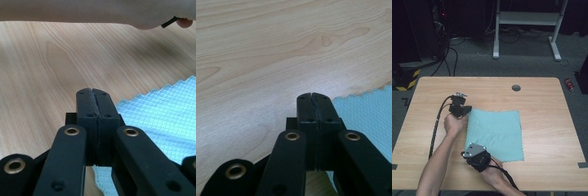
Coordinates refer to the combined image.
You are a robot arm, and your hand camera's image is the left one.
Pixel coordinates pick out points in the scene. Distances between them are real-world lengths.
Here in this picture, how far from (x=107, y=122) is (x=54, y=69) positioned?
0.358ft

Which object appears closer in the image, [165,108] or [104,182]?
[104,182]

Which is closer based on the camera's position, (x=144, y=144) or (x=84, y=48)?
(x=144, y=144)

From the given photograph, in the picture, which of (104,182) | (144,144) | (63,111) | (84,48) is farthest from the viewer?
(84,48)

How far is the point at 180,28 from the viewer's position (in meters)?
0.25

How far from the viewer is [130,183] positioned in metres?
0.07

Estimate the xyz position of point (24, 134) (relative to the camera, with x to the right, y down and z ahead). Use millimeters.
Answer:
(-55, 27, 128)

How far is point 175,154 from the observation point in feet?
0.43

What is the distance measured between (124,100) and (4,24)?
16.1cm

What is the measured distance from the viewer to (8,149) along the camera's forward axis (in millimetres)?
119

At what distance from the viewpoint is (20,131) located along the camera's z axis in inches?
5.07

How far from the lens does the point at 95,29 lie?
0.722ft

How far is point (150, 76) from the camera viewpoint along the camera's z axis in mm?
189

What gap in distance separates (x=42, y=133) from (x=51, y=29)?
5.13 inches

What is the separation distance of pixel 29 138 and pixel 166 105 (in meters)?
0.12

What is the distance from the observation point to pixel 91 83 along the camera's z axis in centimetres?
16.8

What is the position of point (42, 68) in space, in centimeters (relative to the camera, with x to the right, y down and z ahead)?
(-5.4, -2.9, 16.8)

